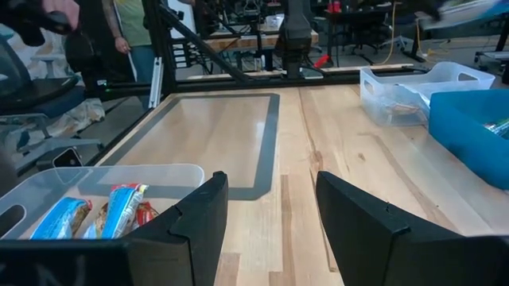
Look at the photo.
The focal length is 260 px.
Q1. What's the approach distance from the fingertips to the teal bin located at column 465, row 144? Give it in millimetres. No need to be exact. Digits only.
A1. 238

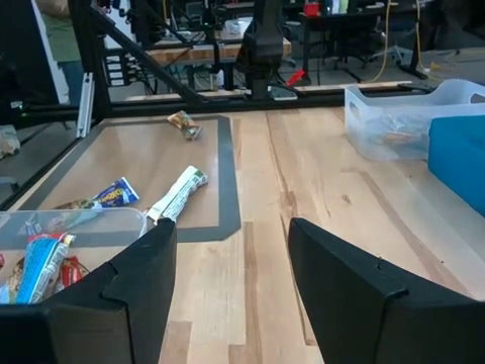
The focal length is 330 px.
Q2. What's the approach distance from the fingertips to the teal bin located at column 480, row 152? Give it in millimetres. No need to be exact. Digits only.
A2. 240

